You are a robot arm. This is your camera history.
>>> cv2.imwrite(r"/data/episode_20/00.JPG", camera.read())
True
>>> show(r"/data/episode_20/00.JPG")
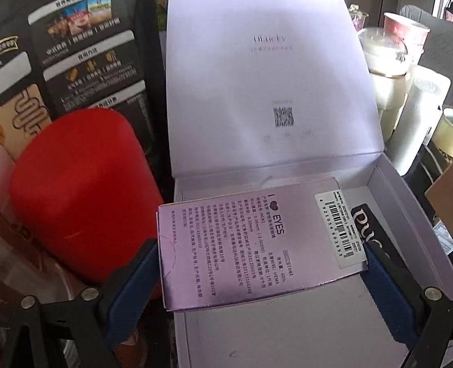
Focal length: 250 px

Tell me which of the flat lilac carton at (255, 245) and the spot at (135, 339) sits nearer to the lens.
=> The flat lilac carton at (255, 245) is closer to the camera.
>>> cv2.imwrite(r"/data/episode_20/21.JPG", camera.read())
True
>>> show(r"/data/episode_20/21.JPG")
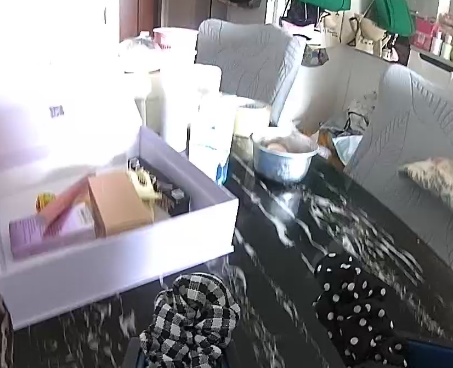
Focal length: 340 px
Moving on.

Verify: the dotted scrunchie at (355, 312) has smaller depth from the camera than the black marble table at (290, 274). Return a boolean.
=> True
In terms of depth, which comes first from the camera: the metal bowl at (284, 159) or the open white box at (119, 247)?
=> That would be the open white box.
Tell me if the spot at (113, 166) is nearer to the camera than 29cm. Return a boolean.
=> False
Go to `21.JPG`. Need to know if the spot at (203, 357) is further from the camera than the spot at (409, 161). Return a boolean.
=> False
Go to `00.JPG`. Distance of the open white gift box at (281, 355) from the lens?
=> Maybe 16.8cm.
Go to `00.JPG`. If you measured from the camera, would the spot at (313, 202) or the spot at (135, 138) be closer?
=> the spot at (313, 202)
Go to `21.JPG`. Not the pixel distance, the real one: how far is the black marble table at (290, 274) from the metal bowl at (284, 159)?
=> That's roughly 17.2cm.
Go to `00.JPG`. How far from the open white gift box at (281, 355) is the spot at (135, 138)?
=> They're about 19.9cm apart.
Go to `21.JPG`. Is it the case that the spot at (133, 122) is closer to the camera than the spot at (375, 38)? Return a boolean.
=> True
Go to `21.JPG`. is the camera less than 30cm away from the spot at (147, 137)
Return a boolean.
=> False
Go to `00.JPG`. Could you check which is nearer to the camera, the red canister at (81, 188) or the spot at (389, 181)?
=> The red canister at (81, 188), it seems.
